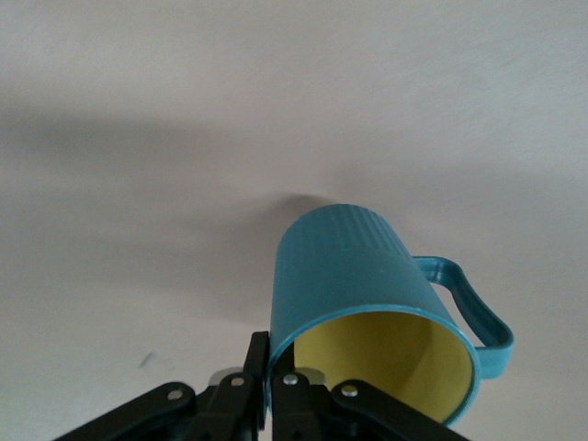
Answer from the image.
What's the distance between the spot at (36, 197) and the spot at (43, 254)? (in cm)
The distance is about 4.5 cm.
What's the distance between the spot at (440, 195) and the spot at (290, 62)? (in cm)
The distance is about 13.5 cm.
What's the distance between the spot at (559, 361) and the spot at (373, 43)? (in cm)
The distance is about 29.1 cm.
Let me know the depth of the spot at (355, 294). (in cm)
About 13.2 cm.
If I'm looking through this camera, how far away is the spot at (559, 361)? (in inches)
Maybe 11.4 in.
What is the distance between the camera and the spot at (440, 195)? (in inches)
I'd estimate 9.8 in.
